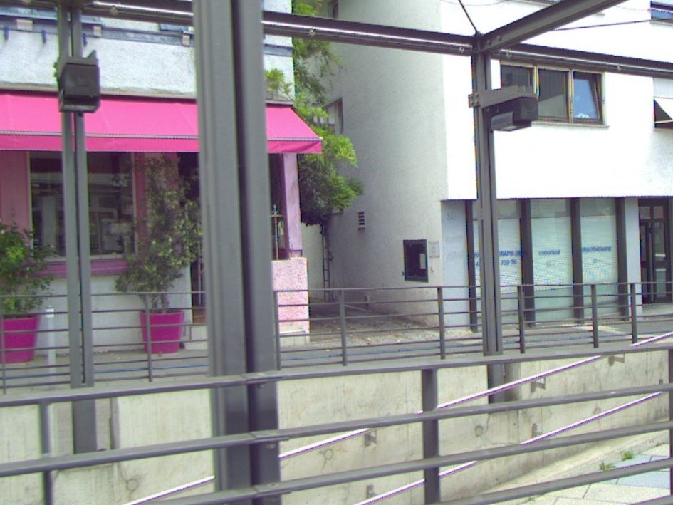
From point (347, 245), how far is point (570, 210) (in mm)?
5536

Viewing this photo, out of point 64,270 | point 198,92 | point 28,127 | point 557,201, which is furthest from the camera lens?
point 557,201

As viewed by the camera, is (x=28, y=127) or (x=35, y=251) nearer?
(x=28, y=127)

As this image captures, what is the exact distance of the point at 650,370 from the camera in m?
6.15

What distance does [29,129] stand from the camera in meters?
9.20

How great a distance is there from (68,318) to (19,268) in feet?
22.5

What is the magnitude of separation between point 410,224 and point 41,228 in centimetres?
704

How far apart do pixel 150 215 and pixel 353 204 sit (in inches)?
283

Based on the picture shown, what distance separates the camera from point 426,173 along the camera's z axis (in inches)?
549

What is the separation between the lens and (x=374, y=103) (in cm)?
1587

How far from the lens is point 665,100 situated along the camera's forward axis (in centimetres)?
1580

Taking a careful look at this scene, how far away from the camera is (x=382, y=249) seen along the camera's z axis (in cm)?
1586

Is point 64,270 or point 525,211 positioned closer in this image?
point 64,270

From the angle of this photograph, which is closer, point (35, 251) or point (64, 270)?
point (64, 270)

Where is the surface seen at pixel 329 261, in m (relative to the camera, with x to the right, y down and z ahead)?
(-0.17, 0.21, 18.88)

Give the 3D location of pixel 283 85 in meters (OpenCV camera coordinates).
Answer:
(-0.88, -2.73, 11.95)

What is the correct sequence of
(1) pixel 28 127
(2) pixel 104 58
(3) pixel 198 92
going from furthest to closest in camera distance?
(2) pixel 104 58 > (1) pixel 28 127 > (3) pixel 198 92

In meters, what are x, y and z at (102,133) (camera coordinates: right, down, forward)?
(-3.10, -1.53, 9.58)

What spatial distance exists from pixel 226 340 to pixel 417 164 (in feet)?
17.8

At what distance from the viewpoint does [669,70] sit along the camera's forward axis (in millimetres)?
6390

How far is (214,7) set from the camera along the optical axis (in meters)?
1.42

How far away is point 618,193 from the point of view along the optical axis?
15.7 meters

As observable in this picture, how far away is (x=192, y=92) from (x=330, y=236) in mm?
17386
